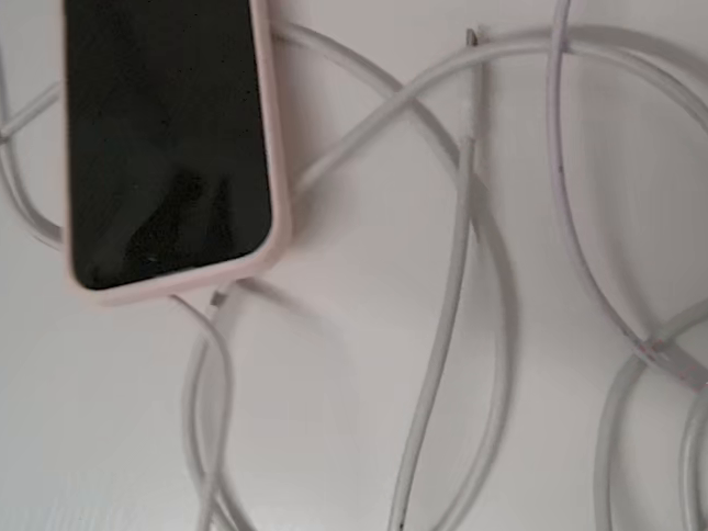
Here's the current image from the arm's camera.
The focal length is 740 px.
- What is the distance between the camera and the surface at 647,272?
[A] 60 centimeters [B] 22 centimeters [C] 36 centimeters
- [B]
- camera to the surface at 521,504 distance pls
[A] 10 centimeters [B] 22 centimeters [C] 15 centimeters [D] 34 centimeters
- [B]
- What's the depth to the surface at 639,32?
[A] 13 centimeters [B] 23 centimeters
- [B]
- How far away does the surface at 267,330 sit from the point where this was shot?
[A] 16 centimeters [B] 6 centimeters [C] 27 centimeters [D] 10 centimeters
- [C]
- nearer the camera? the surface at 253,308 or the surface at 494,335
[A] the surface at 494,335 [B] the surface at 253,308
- [A]
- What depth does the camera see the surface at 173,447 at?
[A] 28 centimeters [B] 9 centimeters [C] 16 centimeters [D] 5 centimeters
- [A]
